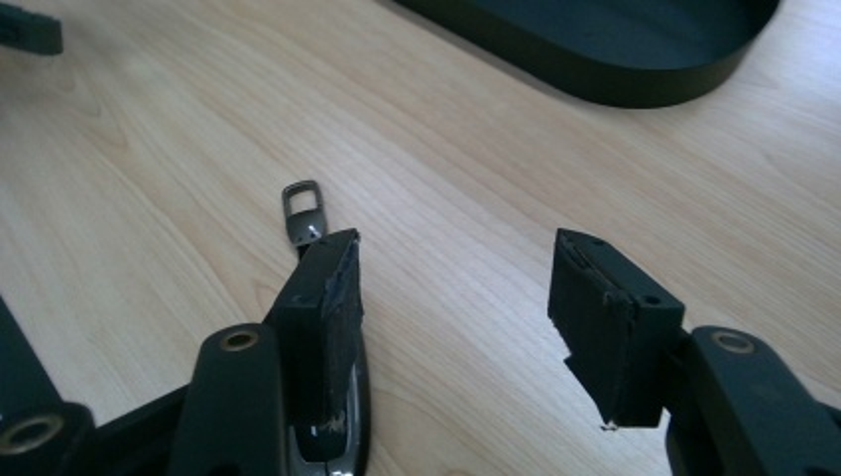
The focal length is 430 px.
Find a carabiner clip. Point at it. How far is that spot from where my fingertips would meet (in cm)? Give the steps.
Where the fingertips would meet: at (453, 262), depth ≈ 11.2 cm
Carabiner clip: at (308, 221), depth ≈ 22.6 cm
Forward = object depth - fingertip depth = 22.6 - 11.2 = 11.4 cm
Right of the fingertips ≈ -6.7 cm
Down from the fingertips ≈ -1.5 cm
Straight-line distance = sqrt(forward^2 + right^2 + down^2) = sqrt(11.4^2 + (-6.7)^2 + (-1.5)^2) = 13.3 cm
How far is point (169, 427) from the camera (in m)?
0.062
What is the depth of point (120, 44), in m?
0.318
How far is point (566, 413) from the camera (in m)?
0.184
